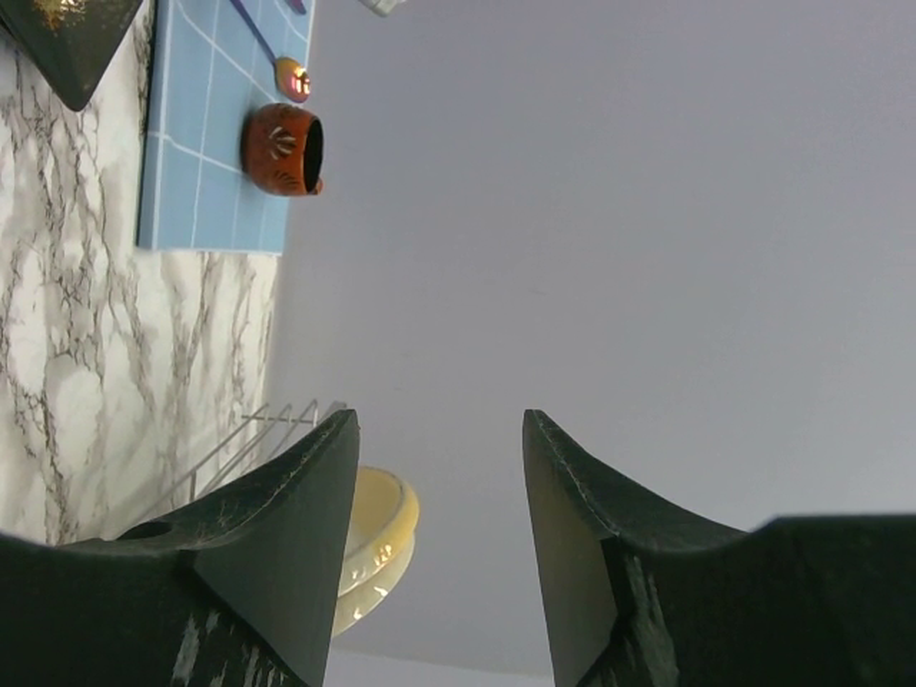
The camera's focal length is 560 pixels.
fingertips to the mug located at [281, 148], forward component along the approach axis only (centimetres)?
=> Looks like 36.8 centimetres.
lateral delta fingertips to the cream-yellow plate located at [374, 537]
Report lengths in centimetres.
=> 4.9 centimetres to the left to line up with the cream-yellow plate located at [374, 537].
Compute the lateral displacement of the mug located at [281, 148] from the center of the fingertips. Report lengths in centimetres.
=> Something like 14.9 centimetres to the left.
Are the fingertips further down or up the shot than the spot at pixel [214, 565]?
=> The fingertips are further up in the shot.
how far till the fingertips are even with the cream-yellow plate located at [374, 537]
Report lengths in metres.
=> Approximately 0.056 metres.
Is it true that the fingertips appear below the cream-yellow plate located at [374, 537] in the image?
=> No.
